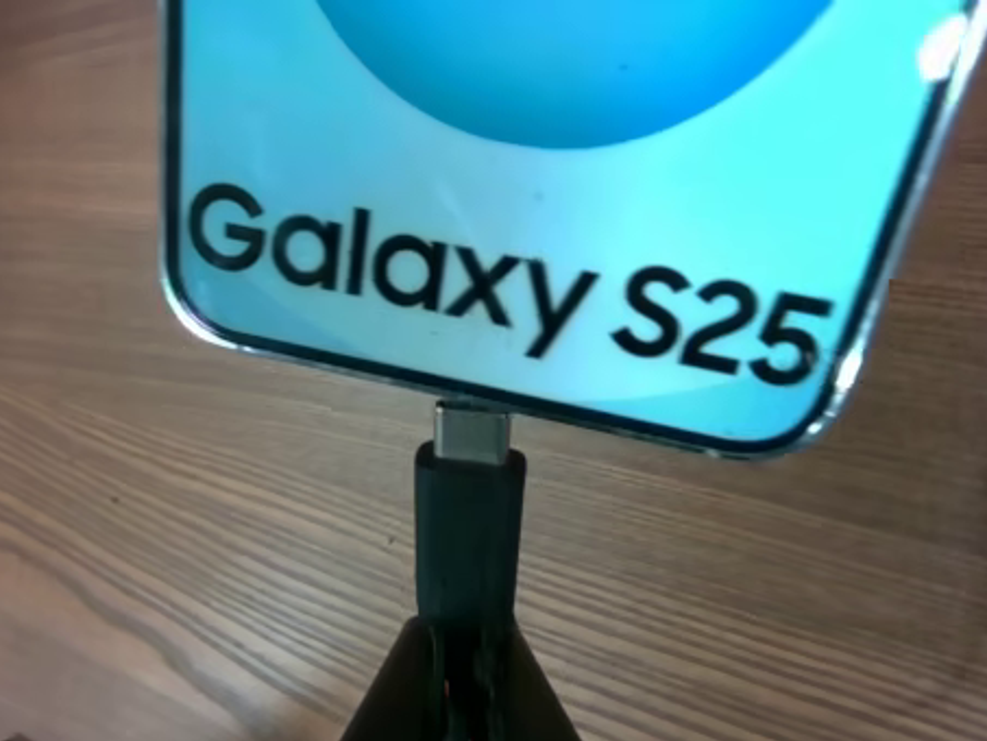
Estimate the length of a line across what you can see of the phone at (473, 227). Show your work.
True size: about 6.7 cm
Edge pixels: (164, 227), (907, 227)
Size in the image = 907 - 164 = 743 px
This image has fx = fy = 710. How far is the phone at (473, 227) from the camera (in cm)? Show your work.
Distance from the camera = focal length * true size / size in the image = 710 * 6.7 / 743 = 6.4 cm
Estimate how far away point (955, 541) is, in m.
0.244
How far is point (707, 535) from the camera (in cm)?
28.1
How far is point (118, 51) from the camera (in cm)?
45.5
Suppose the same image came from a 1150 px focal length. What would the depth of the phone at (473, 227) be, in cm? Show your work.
Distance from the camera = focal length * true size / size in the image = 1150 * 6.7 / 743 = 10.4 cm
